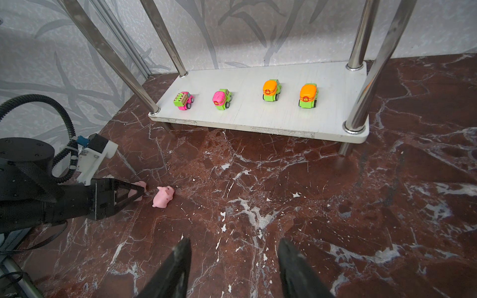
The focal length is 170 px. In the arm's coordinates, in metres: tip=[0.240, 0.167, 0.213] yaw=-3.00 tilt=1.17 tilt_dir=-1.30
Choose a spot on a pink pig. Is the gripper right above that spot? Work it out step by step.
Pink pig: pixel (163, 197)
Spot straight below the gripper: (271, 276)
Offset right in the picture ≈ -0.199 m
Offset up in the picture ≈ 0.132 m
Picture right, in the arm's axes = (cos(yaw), sin(yaw)) = (cos(-3.00), sin(-3.00)) = (-0.990, -0.141)
Picture up, in the arm's axes = (-sin(yaw), cos(yaw)) = (0.141, -0.990)
Move = offset right · picture right + offset up · picture up = -0.199 · (-0.990, -0.141) + 0.132 · (0.141, -0.990) = (0.216, -0.103) m
Target = tip + move = (0.240, 0.167) + (0.216, -0.103) = (0.456, 0.064) m
Length of the move = √(0.216² + (-0.103)²) = 0.239 m
Lined up (within 0.02 m)? 0.239 ≥ 0.02, so no
